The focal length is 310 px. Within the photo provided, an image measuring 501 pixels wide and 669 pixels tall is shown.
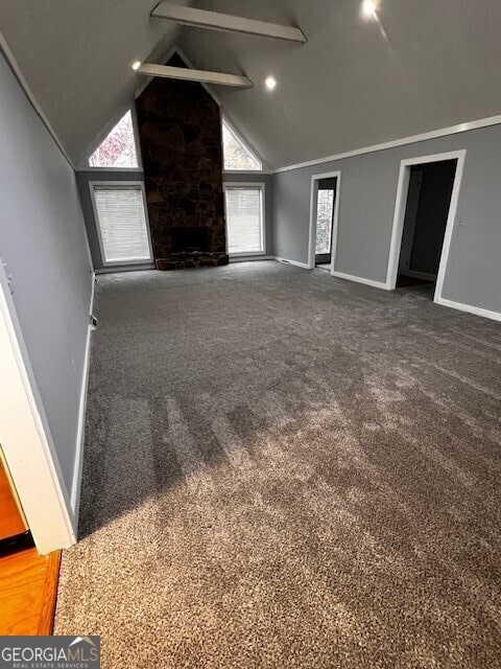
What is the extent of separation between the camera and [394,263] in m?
4.91

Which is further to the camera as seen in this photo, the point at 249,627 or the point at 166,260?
the point at 166,260

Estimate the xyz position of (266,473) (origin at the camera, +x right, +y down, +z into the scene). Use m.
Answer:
(0.08, 0.68, 1.54)

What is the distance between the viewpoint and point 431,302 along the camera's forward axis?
14.4 feet

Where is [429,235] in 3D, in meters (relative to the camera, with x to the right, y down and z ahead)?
(3.33, -1.84, 5.85)

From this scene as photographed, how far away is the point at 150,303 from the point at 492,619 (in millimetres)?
4411

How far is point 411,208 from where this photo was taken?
6.01m

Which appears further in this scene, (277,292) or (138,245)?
(138,245)

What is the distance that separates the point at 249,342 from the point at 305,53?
3846 mm

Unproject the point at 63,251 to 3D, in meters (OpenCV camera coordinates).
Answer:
(-1.58, -0.70, 2.64)

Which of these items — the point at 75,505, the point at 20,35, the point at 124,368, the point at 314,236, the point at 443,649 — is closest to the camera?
the point at 443,649

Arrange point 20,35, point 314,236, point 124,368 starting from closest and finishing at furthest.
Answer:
point 20,35, point 124,368, point 314,236

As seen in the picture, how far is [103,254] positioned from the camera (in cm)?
683

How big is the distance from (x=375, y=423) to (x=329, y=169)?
5359mm

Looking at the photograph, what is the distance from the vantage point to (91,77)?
317 centimetres

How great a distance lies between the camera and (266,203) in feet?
25.7

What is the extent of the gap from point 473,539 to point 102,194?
765 cm

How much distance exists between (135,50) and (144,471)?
4.74 meters

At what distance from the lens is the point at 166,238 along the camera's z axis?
718cm

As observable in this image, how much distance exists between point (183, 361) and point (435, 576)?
2.16 metres

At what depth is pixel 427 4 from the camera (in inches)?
107

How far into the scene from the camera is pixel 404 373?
2.46 metres
